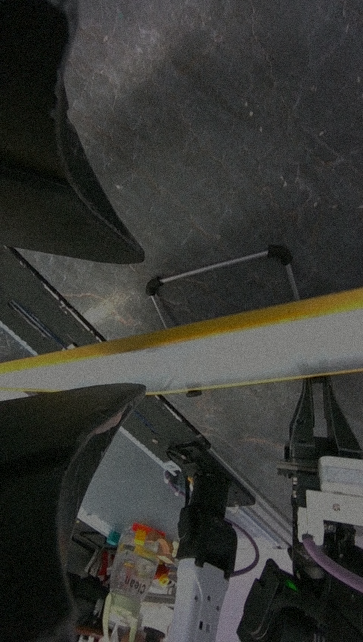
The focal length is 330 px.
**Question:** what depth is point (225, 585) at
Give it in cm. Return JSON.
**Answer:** {"value_cm": 45.8}

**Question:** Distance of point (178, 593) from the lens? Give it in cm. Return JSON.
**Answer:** {"value_cm": 44.4}

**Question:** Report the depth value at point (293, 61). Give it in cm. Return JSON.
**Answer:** {"value_cm": 22.6}

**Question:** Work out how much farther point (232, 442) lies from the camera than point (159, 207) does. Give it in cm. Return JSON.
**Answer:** {"value_cm": 21.0}

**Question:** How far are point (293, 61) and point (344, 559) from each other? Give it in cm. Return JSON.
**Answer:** {"value_cm": 38.8}

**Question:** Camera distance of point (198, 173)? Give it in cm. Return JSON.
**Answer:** {"value_cm": 28.6}

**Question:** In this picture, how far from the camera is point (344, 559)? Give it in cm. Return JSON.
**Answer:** {"value_cm": 27.2}

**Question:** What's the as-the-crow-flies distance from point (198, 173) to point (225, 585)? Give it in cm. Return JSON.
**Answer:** {"value_cm": 53.2}

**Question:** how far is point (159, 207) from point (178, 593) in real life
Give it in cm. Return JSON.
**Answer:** {"value_cm": 49.8}

